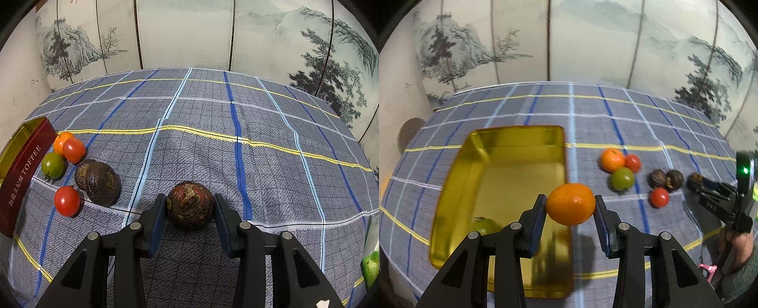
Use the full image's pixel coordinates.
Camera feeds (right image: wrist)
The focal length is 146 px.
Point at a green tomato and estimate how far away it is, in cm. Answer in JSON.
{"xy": [622, 178], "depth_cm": 19.6}
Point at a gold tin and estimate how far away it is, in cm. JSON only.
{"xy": [516, 152], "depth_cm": 25.4}
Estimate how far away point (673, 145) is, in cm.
29.8
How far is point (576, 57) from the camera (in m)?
0.670
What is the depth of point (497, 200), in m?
0.193
